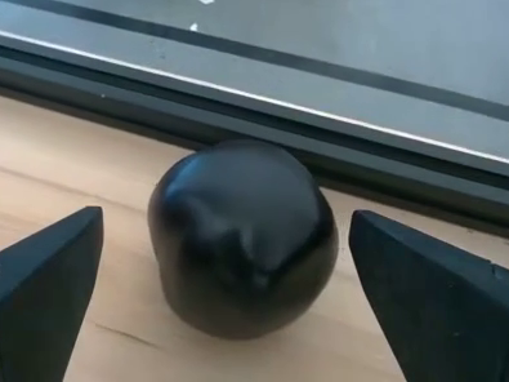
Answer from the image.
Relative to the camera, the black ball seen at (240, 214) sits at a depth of 0.112m.
